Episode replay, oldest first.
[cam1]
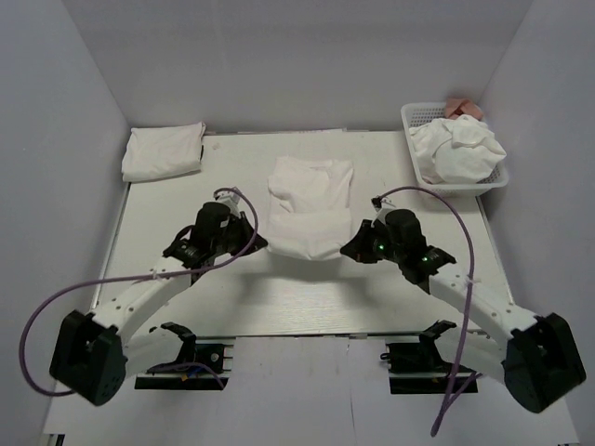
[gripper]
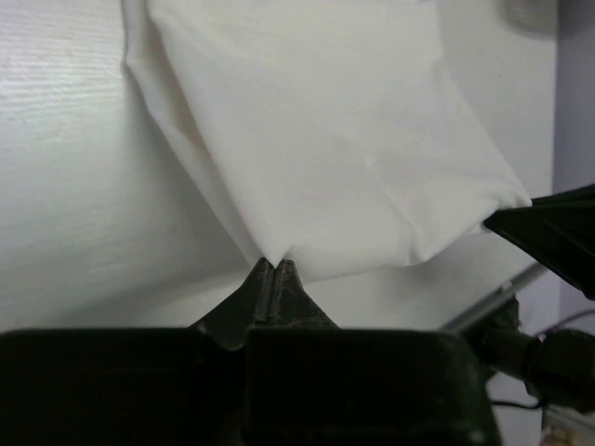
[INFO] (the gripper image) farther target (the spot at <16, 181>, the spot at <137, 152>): the spot at <137, 152>
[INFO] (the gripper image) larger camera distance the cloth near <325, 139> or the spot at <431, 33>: the spot at <431, 33>
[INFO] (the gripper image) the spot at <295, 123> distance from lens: 10 in
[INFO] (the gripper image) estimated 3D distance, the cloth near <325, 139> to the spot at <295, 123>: 1 in
